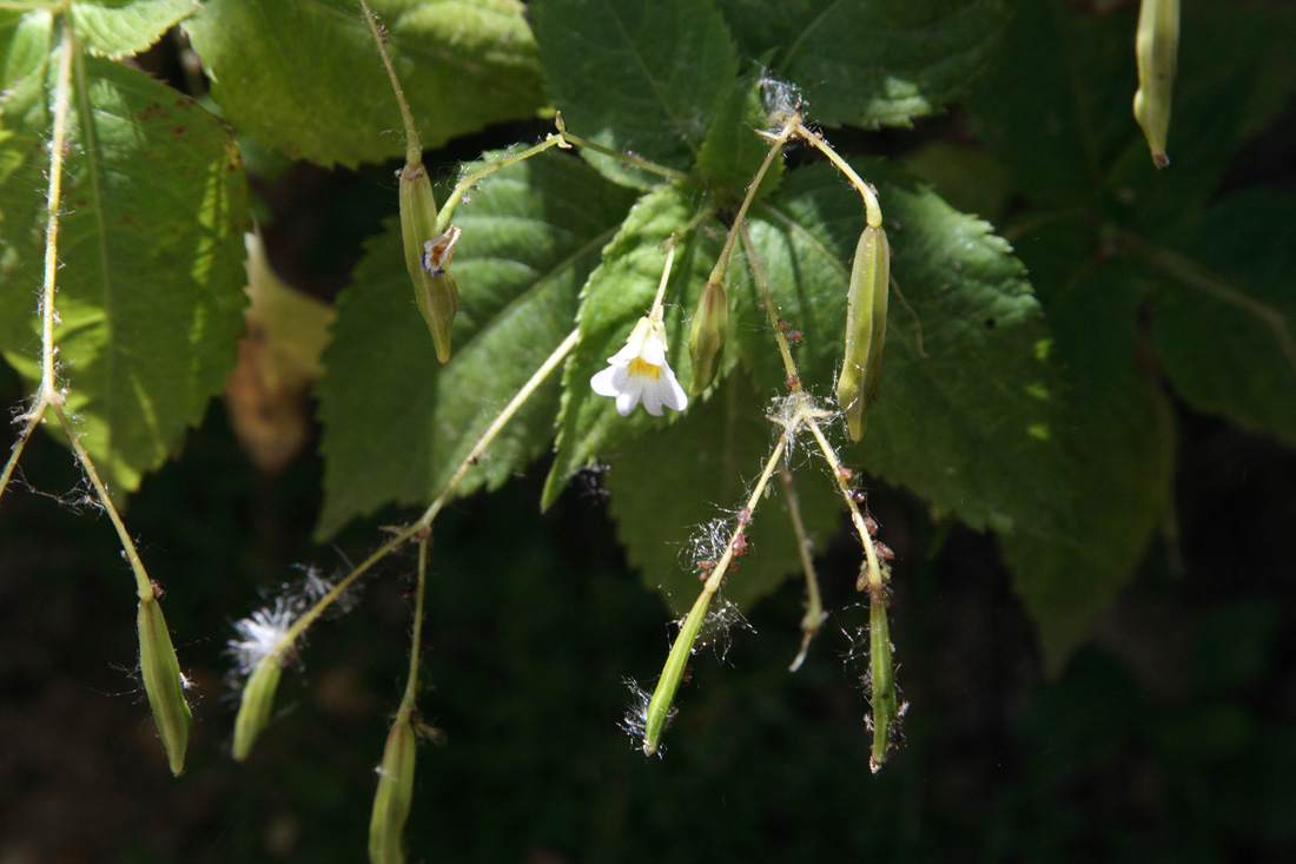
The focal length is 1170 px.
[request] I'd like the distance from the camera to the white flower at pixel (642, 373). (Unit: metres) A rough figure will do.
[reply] Maybe 0.11 metres.
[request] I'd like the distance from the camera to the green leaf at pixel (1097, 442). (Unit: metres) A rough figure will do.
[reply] Maybe 0.15 metres.
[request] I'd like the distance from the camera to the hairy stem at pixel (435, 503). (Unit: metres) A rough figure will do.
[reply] Maybe 0.13 metres.
